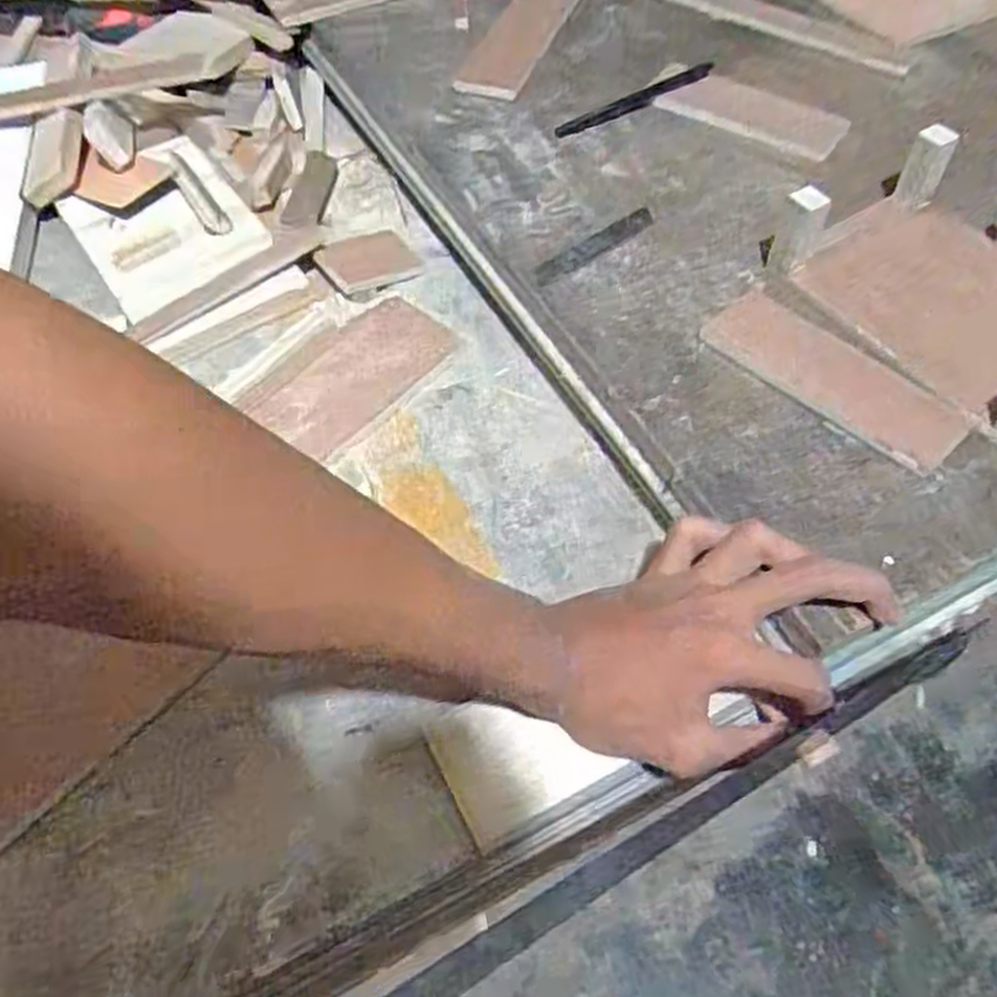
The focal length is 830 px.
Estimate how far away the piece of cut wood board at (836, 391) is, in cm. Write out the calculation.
Edge pixels: (721, 310), (951, 453)
Physical span ≈ 15.0 cm
Apparent span = √((951 - 721)² + (453 - 310)²) = 271 px
Depth = focal length × physical span / apparent span = 830 × 15.0 / 271 = 45.9 cm
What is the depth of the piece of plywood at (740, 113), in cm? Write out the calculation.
Edge pixels: (669, 92), (834, 149)
Physical span ≈ 12.7 cm
Apparent span = √((834 - 669)² + (149 - 92)²) = 175 px
Depth = focal length × physical span / apparent span = 830 × 12.7 / 175 = 60.2 cm
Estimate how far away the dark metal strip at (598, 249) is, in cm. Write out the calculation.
Edge pixels: (535, 279), (651, 215)
Physical span ≈ 8.5 cm
Apparent span = √((651 - 535)² + (279 - 215)²) = 132 px
Depth = focal length × physical span / apparent span = 830 × 8.5 / 132 = 53.4 cm
